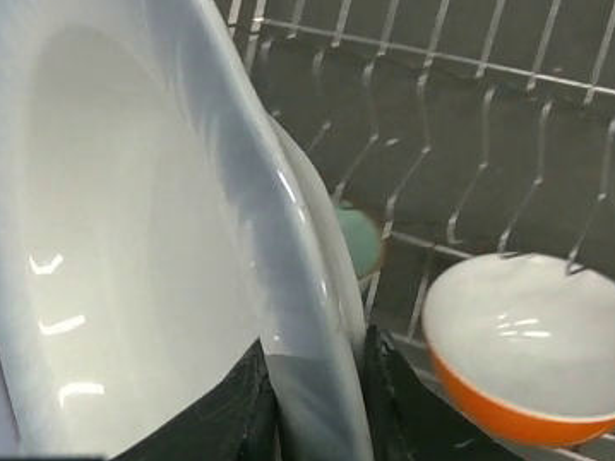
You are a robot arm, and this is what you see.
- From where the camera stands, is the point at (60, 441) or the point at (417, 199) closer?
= point at (60, 441)
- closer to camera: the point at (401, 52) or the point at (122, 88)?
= point at (122, 88)
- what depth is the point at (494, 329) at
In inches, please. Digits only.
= 14.0
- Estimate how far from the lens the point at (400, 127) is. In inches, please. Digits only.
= 16.9
